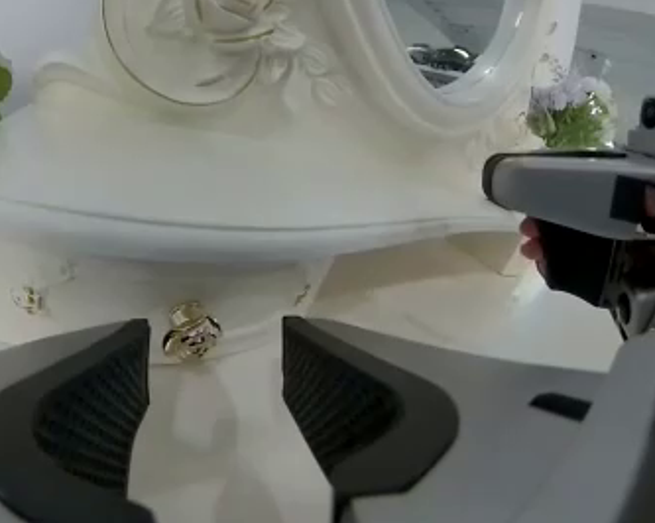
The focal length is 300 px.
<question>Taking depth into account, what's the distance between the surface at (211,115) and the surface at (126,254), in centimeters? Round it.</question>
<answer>15 centimeters</answer>
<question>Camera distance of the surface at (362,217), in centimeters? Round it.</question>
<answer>15 centimeters</answer>
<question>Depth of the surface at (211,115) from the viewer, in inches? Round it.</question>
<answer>7 inches</answer>
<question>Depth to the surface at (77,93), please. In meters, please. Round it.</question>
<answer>0.11 meters</answer>
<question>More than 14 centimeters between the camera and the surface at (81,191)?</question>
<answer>No</answer>
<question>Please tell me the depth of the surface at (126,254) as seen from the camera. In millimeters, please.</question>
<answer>71 millimeters</answer>
